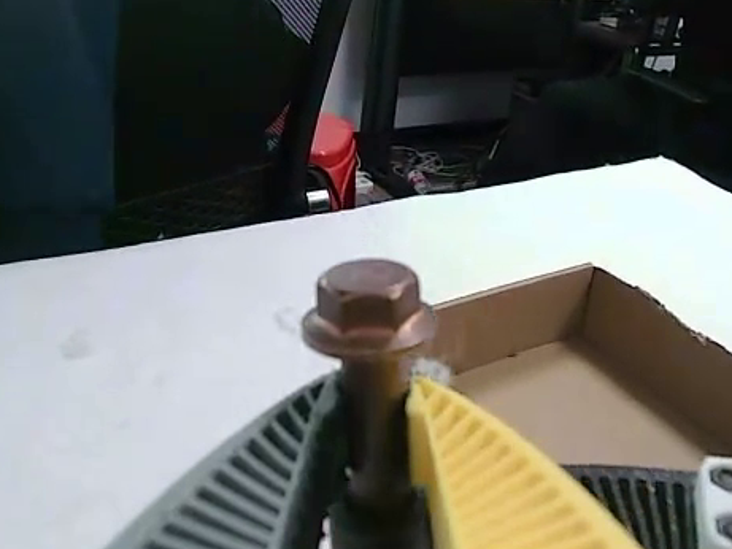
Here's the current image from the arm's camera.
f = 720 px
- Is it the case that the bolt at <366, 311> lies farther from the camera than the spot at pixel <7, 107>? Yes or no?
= No
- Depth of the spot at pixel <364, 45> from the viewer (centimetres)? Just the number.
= 235.7
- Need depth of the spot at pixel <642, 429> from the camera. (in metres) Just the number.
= 0.464
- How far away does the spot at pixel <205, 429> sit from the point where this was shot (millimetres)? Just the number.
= 381
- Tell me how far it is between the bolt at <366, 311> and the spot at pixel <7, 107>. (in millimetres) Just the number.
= 532
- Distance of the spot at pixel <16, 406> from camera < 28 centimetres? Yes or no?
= No
